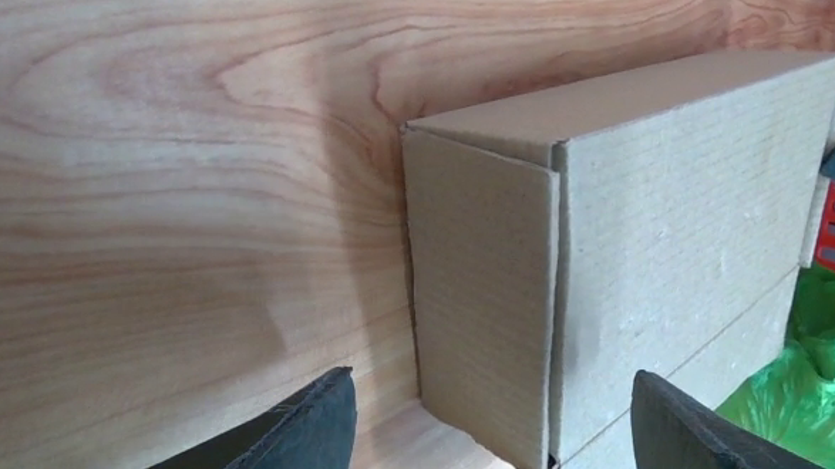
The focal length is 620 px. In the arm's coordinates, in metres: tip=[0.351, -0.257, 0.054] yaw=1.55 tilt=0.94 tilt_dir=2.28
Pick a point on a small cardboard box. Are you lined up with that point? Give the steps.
Small cardboard box: pixel (618, 191)
Going straight down, the gripper lands at: (379, 333)
Error right in the image ≈ 0.030 m
Error up in the image ≈ 0.045 m
Image right, in the arm's axes = (cos(yaw), sin(yaw)) = (cos(1.55), sin(1.55)) = (0.021, 1.000)
Image up, in the arm's axes = (-sin(yaw), cos(yaw)) = (-1.000, 0.021)
Move = error right × image right + error up × image up = 0.030 × (0.021, 1.000) + 0.045 × (-1.000, 0.021) = (-0.044, 0.031) m
Target = tip + move = (0.351, -0.257) + (-0.044, 0.031) = (0.307, -0.226) m
Distance to move = √((-0.044)² + 0.031²) = 0.054 m
Lined up (within 0.02 m)? 0.054 ≥ 0.02, so no
